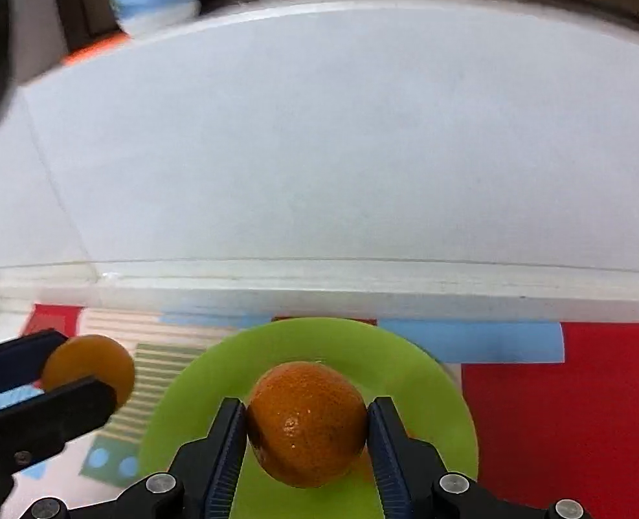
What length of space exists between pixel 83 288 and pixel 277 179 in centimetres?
23.5

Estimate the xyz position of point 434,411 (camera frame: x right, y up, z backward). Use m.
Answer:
(0.075, -0.097, -0.237)

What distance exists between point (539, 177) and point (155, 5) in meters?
0.28

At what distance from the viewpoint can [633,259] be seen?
0.840ft

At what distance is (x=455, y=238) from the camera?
27.7 centimetres

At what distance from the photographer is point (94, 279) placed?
1.149ft

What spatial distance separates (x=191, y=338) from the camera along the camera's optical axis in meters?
0.32

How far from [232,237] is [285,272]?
5.0 cm

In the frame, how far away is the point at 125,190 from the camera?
289mm

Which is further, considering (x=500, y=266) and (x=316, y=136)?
(x=500, y=266)

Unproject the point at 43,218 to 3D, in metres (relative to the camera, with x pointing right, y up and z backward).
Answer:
(-0.264, 0.047, -0.316)

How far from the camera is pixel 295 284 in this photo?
312 millimetres

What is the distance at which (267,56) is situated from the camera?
0.711 feet

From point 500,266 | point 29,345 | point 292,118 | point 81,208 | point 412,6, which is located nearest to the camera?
point 29,345

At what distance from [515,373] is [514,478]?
84 mm

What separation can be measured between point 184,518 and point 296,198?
0.23 meters

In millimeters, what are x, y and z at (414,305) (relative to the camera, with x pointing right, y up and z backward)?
(73, -34, -300)

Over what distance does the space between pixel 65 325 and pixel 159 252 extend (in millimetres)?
141

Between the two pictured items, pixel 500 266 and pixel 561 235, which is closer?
pixel 561 235

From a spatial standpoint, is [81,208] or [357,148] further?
[81,208]

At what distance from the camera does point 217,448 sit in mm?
84

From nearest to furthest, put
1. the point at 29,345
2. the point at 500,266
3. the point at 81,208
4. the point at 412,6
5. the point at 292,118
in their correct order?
the point at 29,345, the point at 412,6, the point at 292,118, the point at 500,266, the point at 81,208

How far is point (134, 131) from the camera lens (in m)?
0.26
